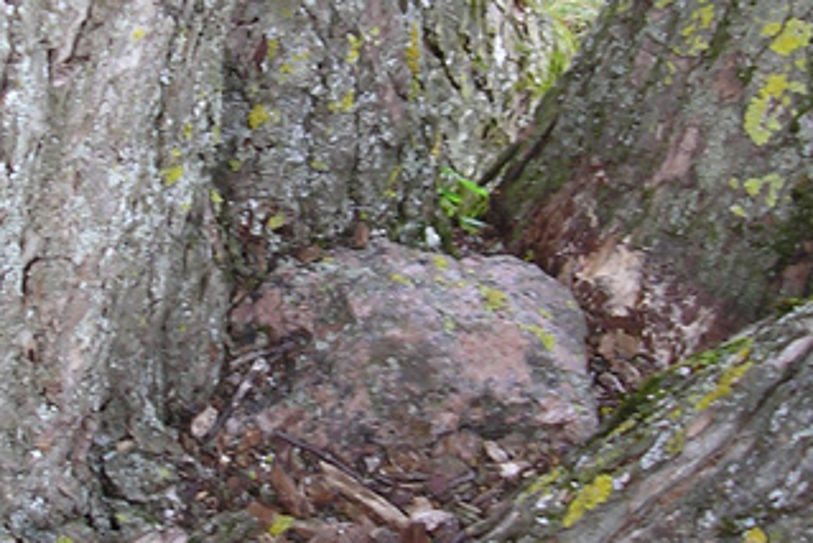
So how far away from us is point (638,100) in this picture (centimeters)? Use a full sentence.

The camera is separated from point (638,100) by 143.2cm.

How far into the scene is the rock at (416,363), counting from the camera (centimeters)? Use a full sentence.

Looking through the camera, the rock at (416,363) is about 137.6cm away.

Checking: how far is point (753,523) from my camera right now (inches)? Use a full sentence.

Measured from the camera, point (753,523) is 44.1in away.

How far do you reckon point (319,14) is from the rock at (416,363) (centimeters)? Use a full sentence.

A string stretched from point (319,14) to the rock at (416,363) would measure 22.1cm.

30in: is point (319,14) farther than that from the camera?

Yes

